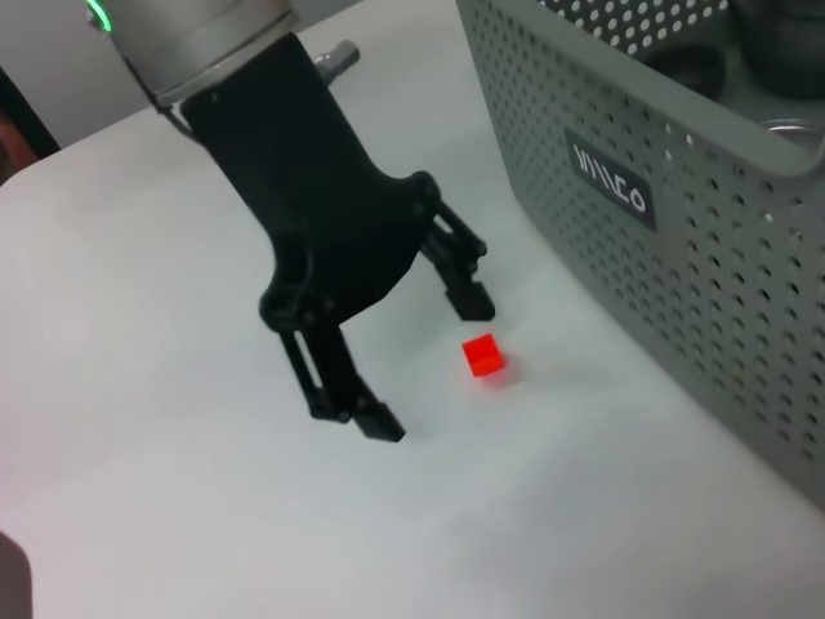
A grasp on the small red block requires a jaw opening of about 0.6 inches.
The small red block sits 14.5 inches from the camera.
